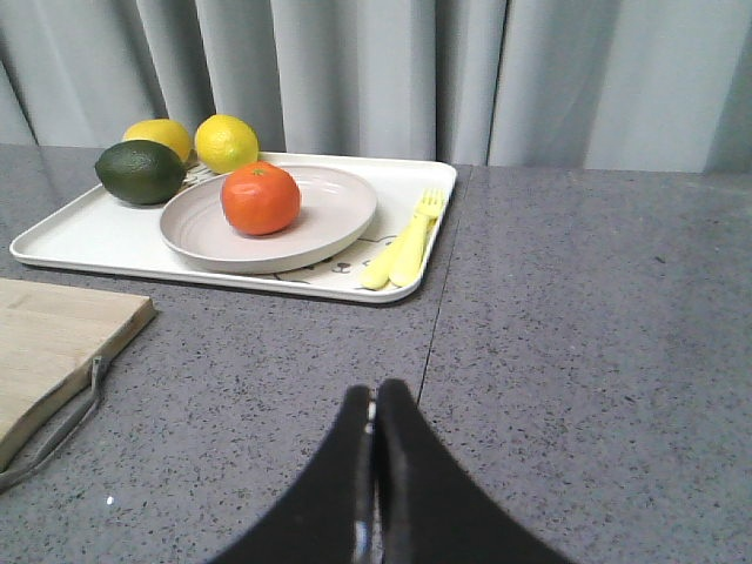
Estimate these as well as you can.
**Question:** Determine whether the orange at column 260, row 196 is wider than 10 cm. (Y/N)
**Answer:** N

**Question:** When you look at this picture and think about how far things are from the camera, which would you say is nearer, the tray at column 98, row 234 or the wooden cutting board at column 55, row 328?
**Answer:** Should be the wooden cutting board.

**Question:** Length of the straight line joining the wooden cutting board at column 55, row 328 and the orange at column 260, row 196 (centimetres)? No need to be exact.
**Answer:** I'd say 19 cm.

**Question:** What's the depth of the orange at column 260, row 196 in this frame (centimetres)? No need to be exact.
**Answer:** Depth: 50 cm.

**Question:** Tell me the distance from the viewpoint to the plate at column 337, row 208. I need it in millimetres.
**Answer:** That's 577 mm.

